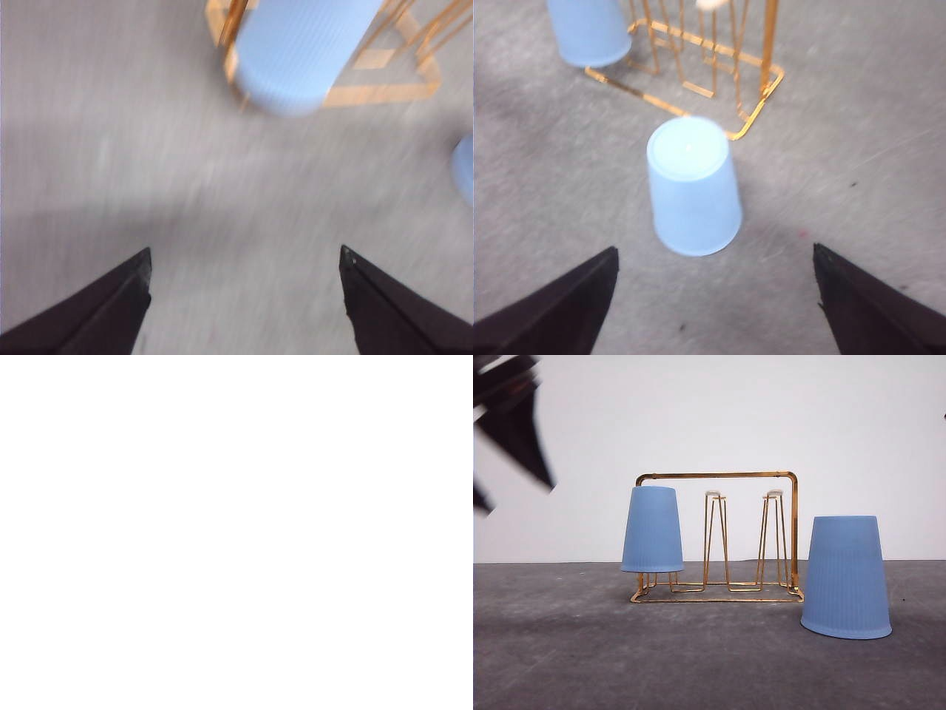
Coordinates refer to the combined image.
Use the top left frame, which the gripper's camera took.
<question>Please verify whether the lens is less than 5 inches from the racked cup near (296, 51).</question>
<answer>no</answer>
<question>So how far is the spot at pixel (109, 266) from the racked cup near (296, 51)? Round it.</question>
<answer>The distance is about 7 inches.</answer>
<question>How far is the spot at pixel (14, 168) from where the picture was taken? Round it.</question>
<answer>About 9 inches.</answer>
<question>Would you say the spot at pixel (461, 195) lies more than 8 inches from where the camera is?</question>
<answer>yes</answer>
